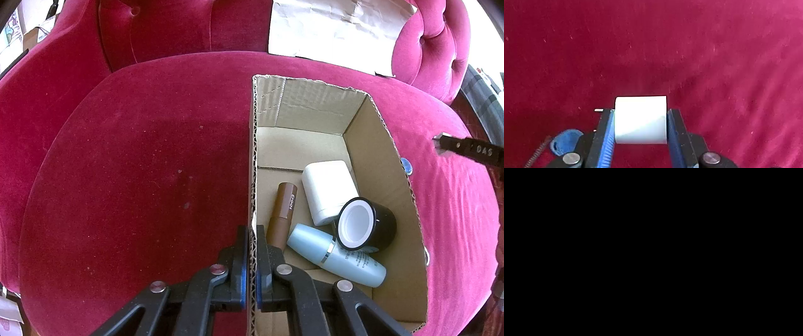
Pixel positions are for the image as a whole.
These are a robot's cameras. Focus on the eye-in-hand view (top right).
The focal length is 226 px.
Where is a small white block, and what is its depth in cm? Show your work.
Location: (641, 120)
Opposite edges: (640, 96), (640, 143)
Size in the image = 143 - 96 = 47 px
True size ≈ 2.6 cm
Distance = focal length × true size / size in the image = 226 × 2.6 / 47 = 12.5 cm
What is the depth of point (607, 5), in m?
0.248
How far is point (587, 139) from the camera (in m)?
0.092
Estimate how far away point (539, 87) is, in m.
0.198
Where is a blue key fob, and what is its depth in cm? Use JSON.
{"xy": [567, 141], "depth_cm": 17.0}
